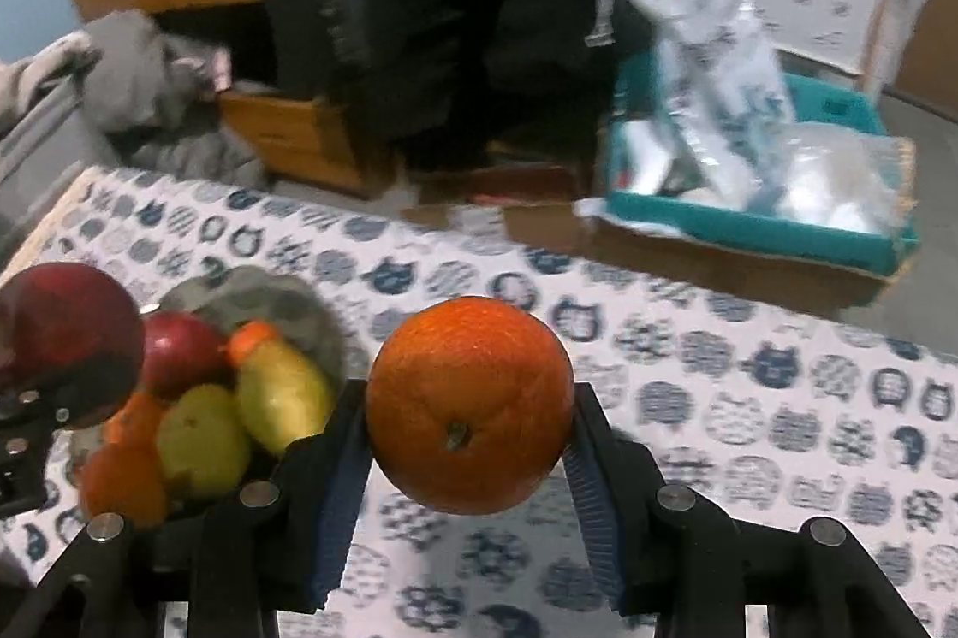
- So if the teal tray at [829, 103] were to go to where the red apple at [62, 334] is, what's that move in the camera's left/right, up/down and forward/back?
1. left: 62.4 cm, up: 23.9 cm, back: 41.6 cm
2. left: 62.4 cm, down: 23.9 cm, back: 41.6 cm
3. right: 62.4 cm, down: 23.9 cm, back: 41.6 cm
4. right: 62.4 cm, up: 23.9 cm, back: 41.6 cm
- 2
- In the camera image, is the teal tray at [829, 103] up or down from the orange at [472, 385]?
1. up
2. down
- 1
- Given a 7 cm finger opening, is the orange at [472, 385] too wide?
1. No
2. Yes
- 1
- The teal tray at [829, 103] stays put; if you carried the orange at [472, 385] there, would you move it right or left across the image?
1. right
2. left
- 1
- Versus the orange at [472, 385], is the red apple closer or farther in camera depth?
1. closer
2. farther
- 2
